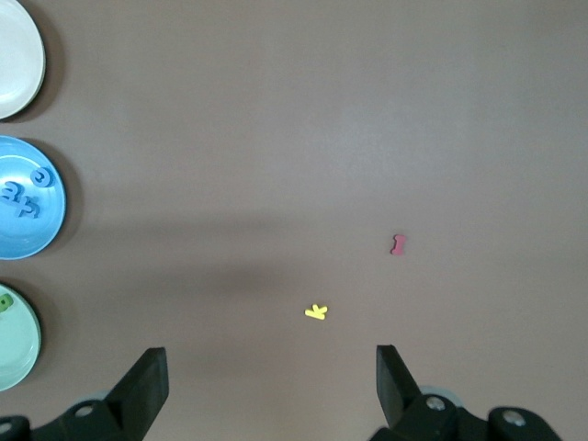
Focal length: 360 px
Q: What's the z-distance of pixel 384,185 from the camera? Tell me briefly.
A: I'd say 56.5 centimeters.
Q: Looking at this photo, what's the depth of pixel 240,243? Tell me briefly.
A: Roughly 58.3 centimeters.
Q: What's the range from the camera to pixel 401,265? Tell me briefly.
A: Roughly 58.1 centimeters.
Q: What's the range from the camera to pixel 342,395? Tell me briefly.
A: About 61.2 centimeters.
